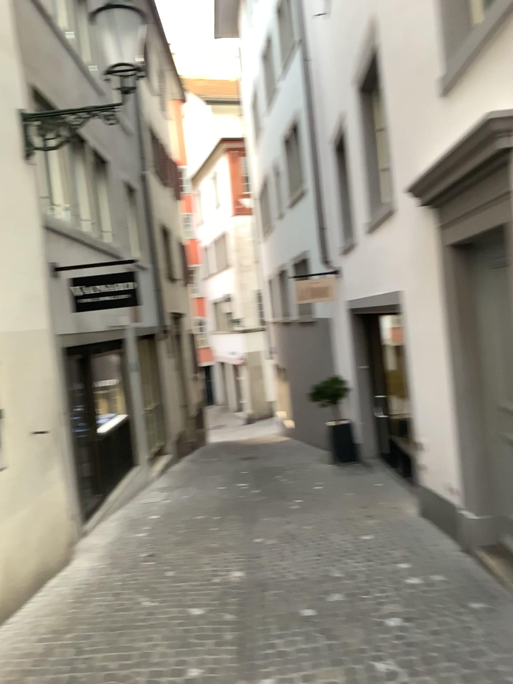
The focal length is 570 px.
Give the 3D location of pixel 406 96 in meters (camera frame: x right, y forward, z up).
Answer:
(1.20, 4.62, 1.97)

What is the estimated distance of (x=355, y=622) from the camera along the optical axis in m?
3.48

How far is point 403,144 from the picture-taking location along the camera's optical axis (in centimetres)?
479

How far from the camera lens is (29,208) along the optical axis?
4867mm

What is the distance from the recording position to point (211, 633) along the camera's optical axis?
11.6 feet

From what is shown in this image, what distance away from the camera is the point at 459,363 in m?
4.38

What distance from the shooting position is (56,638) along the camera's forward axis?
3.59 meters

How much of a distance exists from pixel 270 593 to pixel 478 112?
11.3 feet

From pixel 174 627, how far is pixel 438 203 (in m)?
3.51

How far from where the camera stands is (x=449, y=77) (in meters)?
3.81

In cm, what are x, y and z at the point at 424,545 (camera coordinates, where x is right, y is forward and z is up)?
(138, 473, -169)

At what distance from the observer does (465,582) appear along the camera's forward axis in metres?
3.89

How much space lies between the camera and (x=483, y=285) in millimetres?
4160

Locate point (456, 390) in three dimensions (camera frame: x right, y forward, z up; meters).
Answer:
(1.53, 4.39, -0.38)

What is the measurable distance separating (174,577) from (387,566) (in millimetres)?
1666
